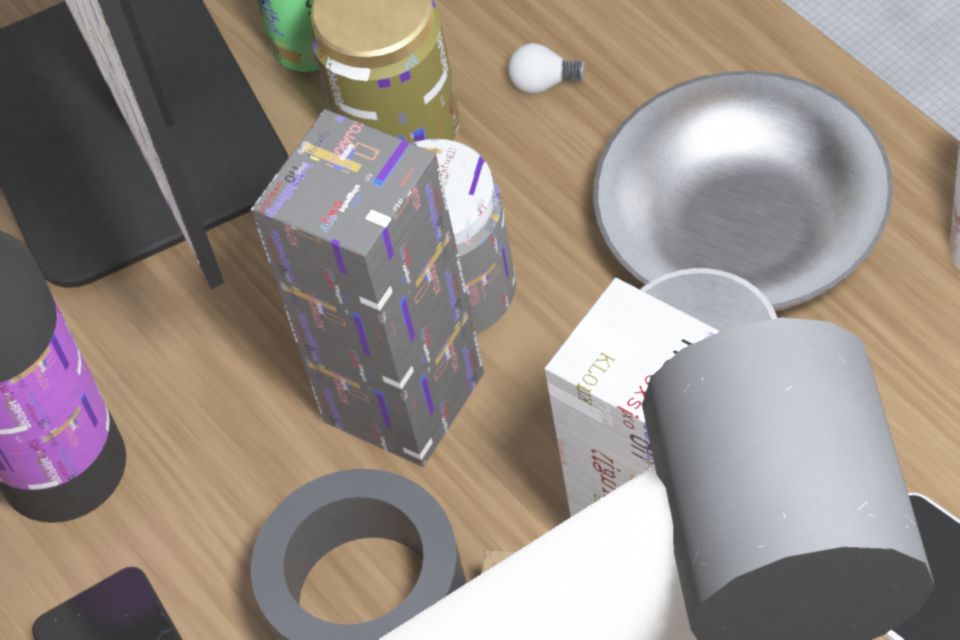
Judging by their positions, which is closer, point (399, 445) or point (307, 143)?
point (307, 143)

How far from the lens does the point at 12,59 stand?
1498 mm

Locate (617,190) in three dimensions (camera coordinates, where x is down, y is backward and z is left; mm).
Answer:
(-77, -1366, -82)

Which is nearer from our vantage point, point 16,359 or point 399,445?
point 16,359

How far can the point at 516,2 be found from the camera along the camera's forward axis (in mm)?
1487

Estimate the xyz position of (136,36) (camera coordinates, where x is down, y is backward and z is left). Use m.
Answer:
(-0.171, -1.378, 0.207)

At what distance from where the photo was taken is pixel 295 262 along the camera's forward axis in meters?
1.175

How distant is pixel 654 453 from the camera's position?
623 millimetres

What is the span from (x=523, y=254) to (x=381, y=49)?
0.153 metres

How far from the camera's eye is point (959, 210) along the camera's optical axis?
129.0 cm

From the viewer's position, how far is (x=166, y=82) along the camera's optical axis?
4.828ft

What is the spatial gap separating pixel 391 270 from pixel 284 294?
7.9 centimetres

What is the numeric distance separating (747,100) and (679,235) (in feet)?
0.315

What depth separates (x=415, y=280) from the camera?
1.194 metres

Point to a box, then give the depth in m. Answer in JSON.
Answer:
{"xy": [372, 284], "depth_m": 1.148}

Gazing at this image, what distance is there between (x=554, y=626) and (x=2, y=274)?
1.943 feet

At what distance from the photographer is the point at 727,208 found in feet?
4.509
